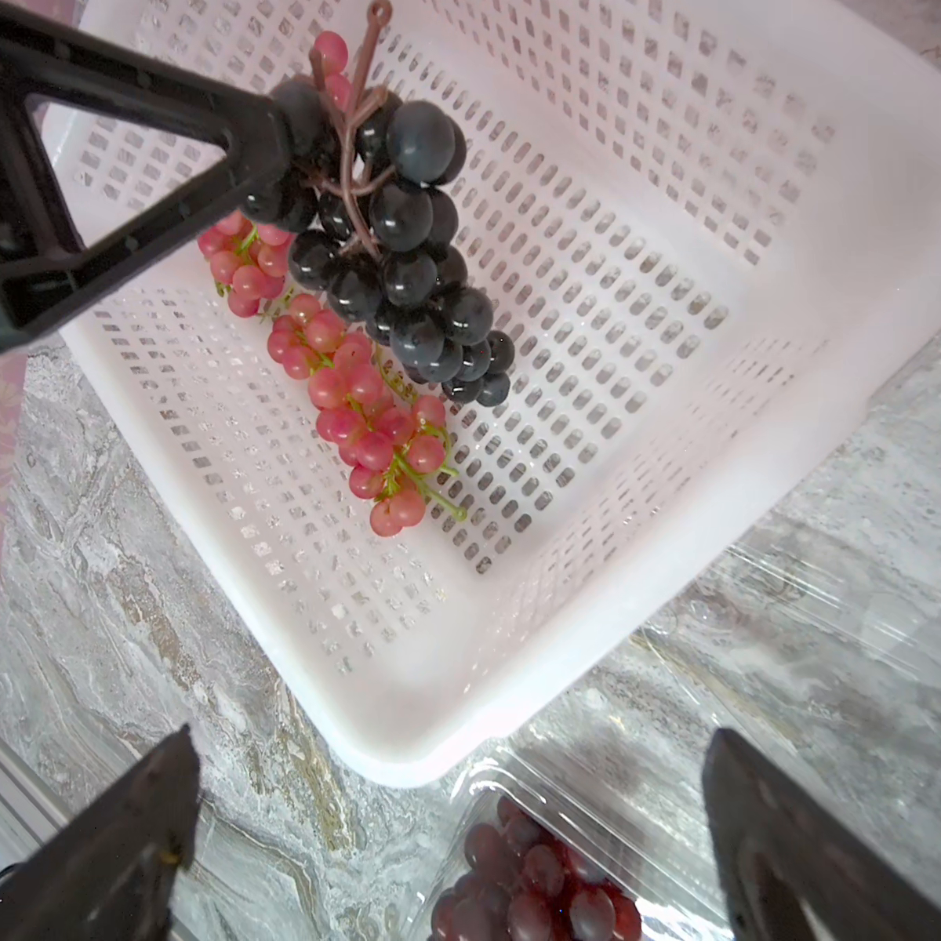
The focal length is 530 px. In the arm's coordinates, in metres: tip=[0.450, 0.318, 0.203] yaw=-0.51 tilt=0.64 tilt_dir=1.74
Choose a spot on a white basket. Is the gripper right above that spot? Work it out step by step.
White basket: pixel (732, 187)
Where the gripper would land: (551, 636)
Gap right in the picture ≈ 0.054 m
Gap up in the picture ≈ 0.145 m
Picture right, in the arm's axes = (cos(yaw), sin(yaw)) = (cos(-0.51), sin(-0.51)) = (0.873, -0.488)
Picture up, in the arm's axes = (-sin(yaw), cos(yaw)) = (0.488, 0.873)
Move = gap right * picture right + gap up * picture up = 0.054 * (0.873, -0.488) + 0.145 * (0.488, 0.873) = (0.118, 0.100) m
Goal = tip + move = (0.450, 0.318) + (0.118, 0.100) = (0.568, 0.418) m
Length of the move = sqrt(0.118^2 + 0.100^2) = 0.155 m
Lined up (within 0.02 m)? 0.155 >= 0.02, so no
